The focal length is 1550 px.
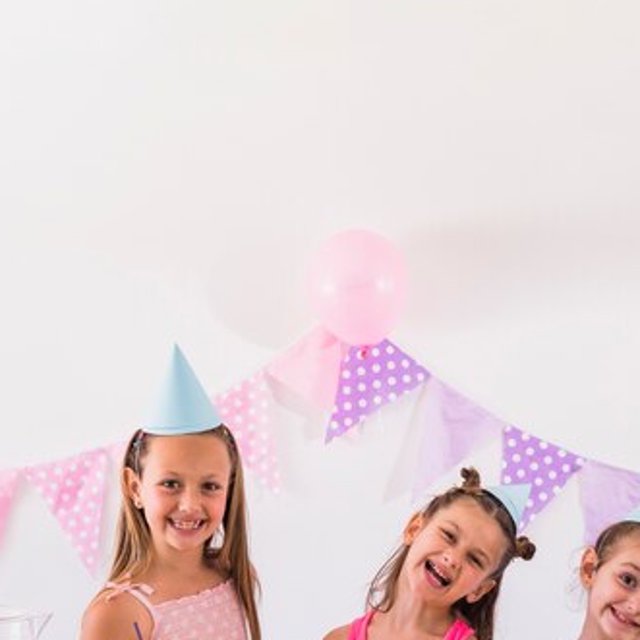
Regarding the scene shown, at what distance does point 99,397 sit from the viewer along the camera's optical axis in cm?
330

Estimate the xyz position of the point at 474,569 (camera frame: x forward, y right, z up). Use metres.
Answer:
(2.60, 0.26, -0.42)

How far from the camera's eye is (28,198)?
10.9 ft

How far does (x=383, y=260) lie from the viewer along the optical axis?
3094 mm

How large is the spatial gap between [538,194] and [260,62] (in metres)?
0.65

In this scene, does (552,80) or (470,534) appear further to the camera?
(552,80)

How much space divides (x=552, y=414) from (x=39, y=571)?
113 cm

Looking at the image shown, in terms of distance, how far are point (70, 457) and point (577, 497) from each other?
1074mm

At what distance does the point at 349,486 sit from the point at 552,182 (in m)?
0.78

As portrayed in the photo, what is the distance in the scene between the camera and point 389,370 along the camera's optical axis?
10.7 feet

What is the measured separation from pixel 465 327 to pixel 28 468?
970 mm

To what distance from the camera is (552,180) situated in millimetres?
3279

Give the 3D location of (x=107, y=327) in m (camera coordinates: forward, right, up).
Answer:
(3.30, -0.45, -0.02)

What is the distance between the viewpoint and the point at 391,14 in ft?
10.7

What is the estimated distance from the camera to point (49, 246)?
3.31 metres

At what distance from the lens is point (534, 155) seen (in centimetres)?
328

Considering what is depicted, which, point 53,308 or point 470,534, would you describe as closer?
point 470,534

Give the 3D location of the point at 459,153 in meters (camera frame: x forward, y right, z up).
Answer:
(3.28, 0.29, 0.35)

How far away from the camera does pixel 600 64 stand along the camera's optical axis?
326 centimetres

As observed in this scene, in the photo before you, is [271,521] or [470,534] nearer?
[470,534]

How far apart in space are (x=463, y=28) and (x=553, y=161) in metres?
0.34
